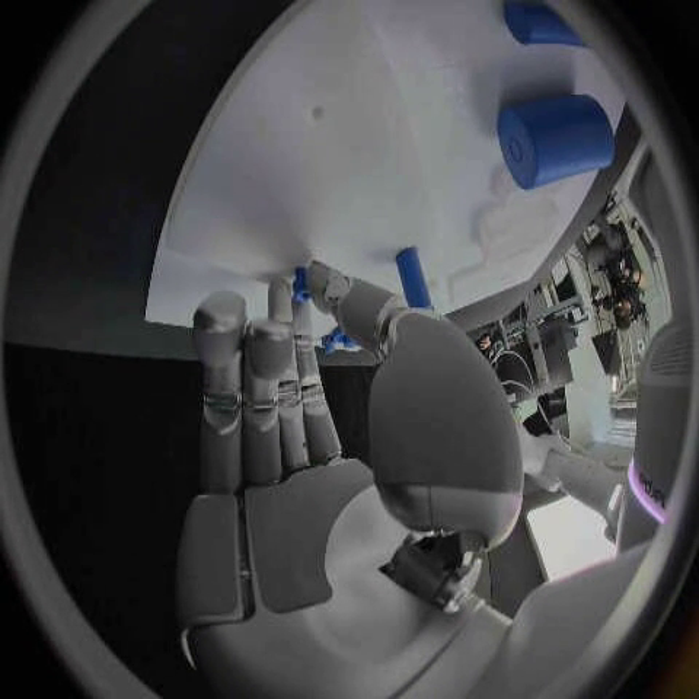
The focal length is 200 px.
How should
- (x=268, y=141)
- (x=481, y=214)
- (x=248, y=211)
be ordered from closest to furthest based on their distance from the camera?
1. (x=268, y=141)
2. (x=248, y=211)
3. (x=481, y=214)

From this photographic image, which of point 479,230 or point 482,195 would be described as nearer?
point 482,195

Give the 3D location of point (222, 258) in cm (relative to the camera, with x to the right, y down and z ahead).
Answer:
(-7.1, -4.3, 9.7)

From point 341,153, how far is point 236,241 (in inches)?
2.50

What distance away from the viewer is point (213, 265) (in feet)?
0.33

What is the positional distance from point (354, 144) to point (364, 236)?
0.05 metres

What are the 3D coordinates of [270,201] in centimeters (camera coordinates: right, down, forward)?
(-3.4, -5.4, 7.6)

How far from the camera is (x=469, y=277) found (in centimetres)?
19.5

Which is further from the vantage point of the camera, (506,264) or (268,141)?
(506,264)

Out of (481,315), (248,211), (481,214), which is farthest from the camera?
(481,315)

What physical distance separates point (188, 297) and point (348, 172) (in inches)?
5.35

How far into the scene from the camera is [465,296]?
0.27 meters

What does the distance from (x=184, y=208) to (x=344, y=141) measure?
7.3 centimetres

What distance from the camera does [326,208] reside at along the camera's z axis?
3.48 inches

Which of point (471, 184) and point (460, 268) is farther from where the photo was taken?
point (460, 268)

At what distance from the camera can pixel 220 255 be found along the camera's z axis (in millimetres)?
94

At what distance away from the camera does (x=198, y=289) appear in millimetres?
116

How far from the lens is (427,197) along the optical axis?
0.310ft

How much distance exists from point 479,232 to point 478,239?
0.036ft

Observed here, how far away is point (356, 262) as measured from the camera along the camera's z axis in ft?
0.44

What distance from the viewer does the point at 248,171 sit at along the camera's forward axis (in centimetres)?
6.1

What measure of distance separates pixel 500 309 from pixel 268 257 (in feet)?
1.93

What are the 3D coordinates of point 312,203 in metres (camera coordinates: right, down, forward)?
(-0.015, -0.056, 0.083)
